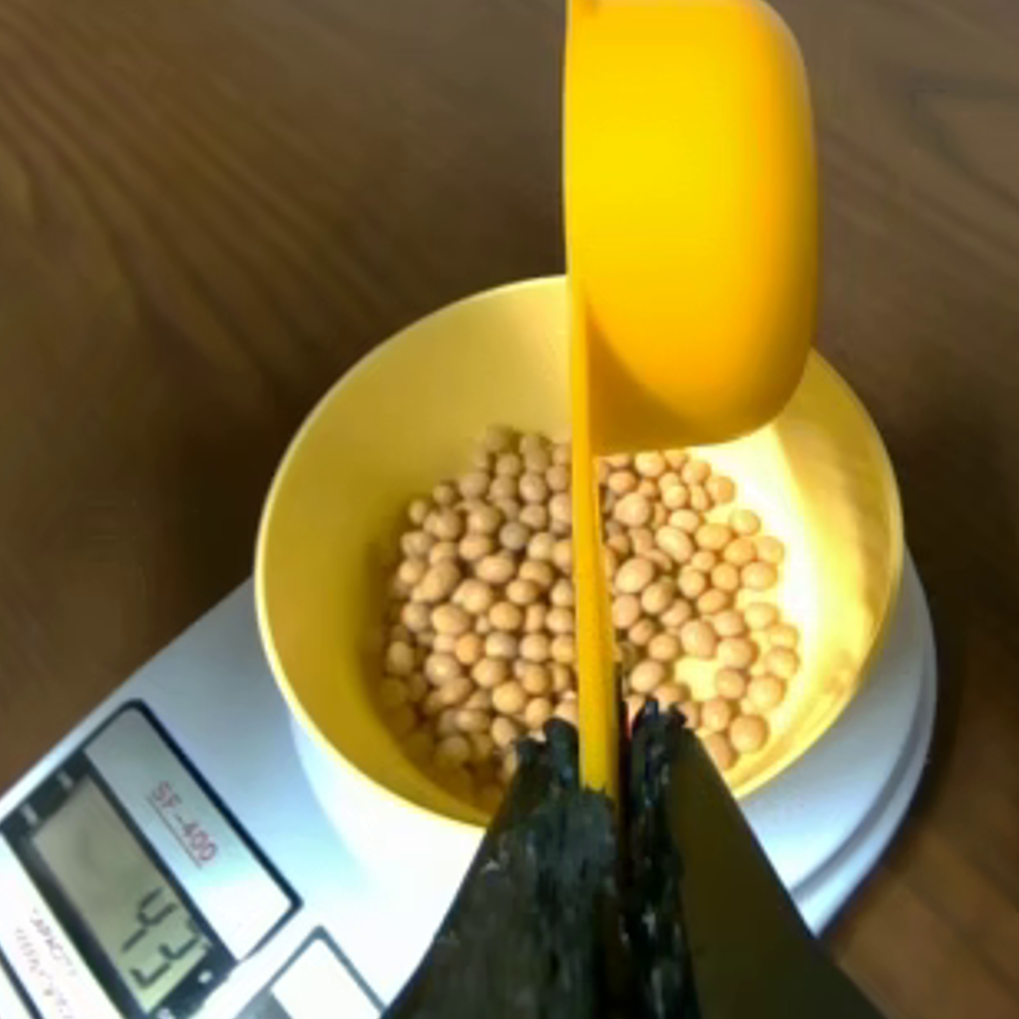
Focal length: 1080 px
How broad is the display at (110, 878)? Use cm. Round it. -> 2 cm.
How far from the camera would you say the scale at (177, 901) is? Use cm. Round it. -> 23 cm.
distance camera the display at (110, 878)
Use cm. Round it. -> 23 cm.
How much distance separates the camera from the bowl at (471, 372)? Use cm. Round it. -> 24 cm.
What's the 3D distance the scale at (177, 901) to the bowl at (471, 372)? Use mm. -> 131 mm.
